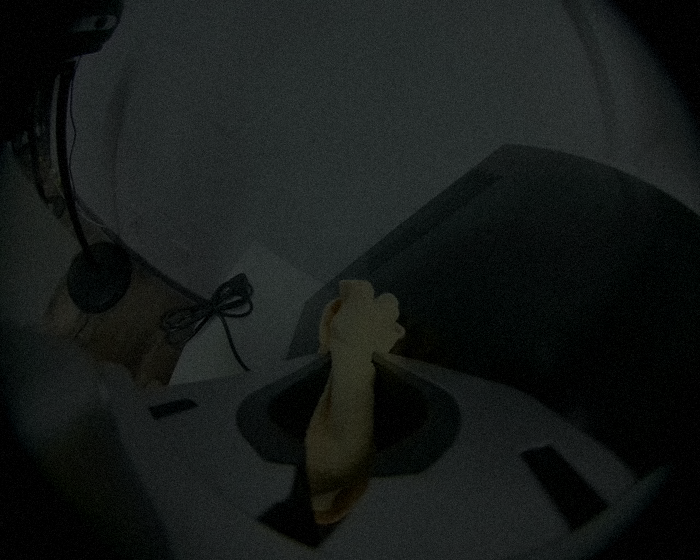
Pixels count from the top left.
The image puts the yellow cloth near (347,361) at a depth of 3.7 inches.
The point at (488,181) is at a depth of 5.3 inches.
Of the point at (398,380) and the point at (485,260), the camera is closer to the point at (398,380).
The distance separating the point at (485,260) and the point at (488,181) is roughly 4.4 inches.
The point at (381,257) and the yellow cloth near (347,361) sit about 6.1 inches from each other.
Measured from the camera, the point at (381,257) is 8.7 inches away.
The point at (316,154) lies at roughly 13.3 inches from the camera.
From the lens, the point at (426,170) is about 14.4 inches away.
